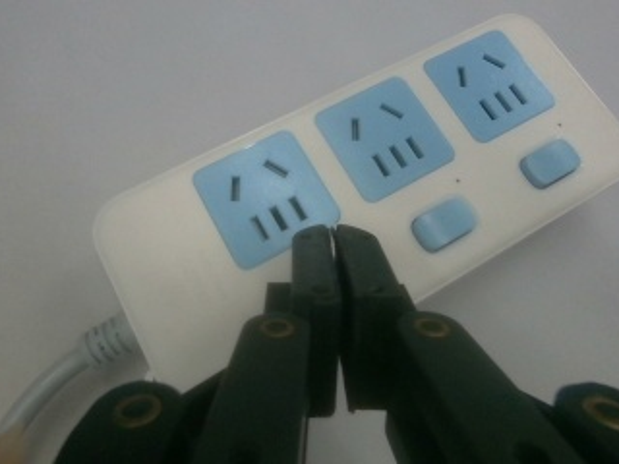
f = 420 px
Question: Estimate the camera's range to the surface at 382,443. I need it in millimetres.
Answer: ~137 mm.

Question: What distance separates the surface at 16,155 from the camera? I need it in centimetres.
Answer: ~15.3 cm.

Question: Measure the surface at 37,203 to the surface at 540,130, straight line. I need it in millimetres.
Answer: ~176 mm.

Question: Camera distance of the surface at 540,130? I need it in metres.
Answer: ~0.139 m.

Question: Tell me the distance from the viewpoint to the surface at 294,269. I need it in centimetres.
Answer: ~8.3 cm.

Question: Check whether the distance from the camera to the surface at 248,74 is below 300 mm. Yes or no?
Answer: Yes.

